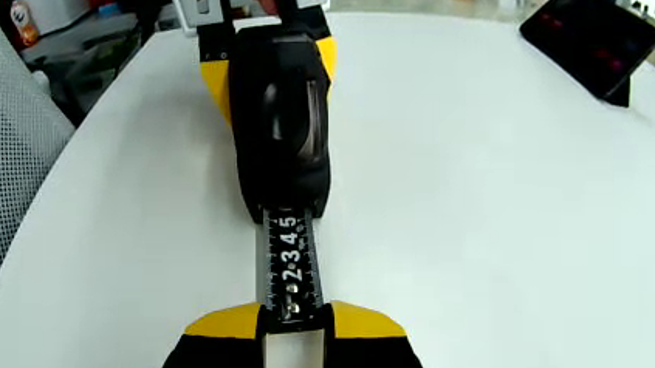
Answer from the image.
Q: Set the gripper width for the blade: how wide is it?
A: 2.1 centimeters
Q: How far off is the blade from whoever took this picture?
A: 11.6 centimeters
